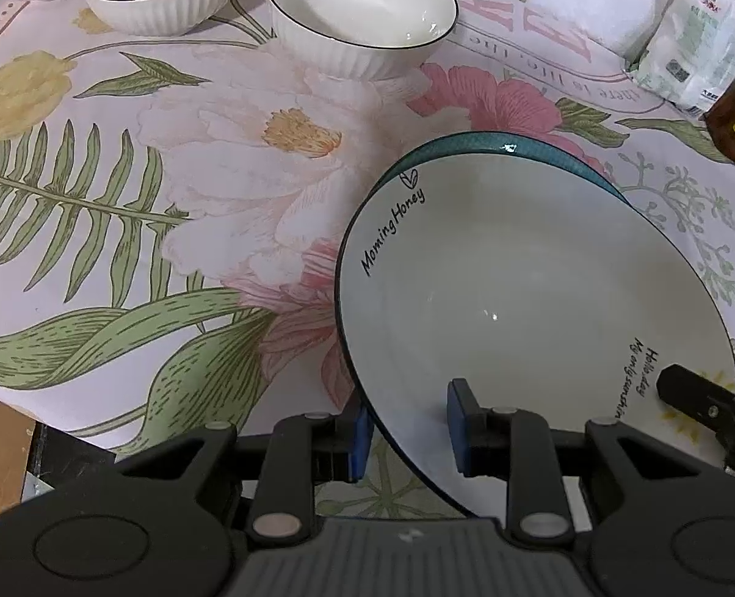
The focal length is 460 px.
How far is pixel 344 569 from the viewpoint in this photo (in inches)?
2.12

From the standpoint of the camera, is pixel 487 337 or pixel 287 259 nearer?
pixel 487 337

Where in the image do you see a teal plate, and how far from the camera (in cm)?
(499, 145), 21.5 cm

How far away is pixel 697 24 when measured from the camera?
0.880ft

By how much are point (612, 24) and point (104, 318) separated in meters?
0.485

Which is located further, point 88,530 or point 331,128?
point 331,128

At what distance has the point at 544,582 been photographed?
0.048 meters

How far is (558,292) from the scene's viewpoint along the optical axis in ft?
0.674

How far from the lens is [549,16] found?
0.357 metres

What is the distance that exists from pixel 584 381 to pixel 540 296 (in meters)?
0.045

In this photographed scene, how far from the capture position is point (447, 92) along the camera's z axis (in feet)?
0.932

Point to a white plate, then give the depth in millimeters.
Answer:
(531, 301), 201 millimeters

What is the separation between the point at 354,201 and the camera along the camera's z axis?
24.3 cm

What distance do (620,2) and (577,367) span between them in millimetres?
369

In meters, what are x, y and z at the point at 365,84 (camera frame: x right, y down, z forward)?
(-0.003, -0.137, 0.271)

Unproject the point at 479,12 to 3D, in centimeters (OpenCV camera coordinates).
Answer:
(9.1, -24.5, 32.7)

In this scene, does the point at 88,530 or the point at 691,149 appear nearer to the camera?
the point at 88,530

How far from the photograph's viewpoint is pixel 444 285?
0.633 feet

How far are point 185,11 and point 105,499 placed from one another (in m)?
0.259

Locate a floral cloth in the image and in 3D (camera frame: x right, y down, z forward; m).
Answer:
[96,203], at (-0.147, -0.049, 0.211)
